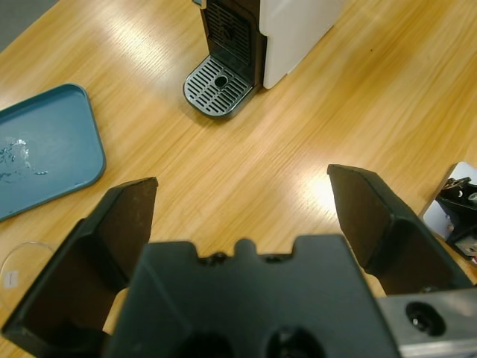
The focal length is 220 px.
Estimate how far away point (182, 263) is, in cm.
5.1
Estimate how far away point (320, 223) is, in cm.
29.8
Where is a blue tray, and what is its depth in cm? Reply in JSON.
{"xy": [52, 153], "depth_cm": 32.4}
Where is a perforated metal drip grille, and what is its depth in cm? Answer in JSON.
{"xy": [214, 89], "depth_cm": 31.3}
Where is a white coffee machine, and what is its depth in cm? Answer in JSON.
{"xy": [258, 39], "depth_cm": 23.9}
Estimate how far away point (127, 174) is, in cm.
31.7
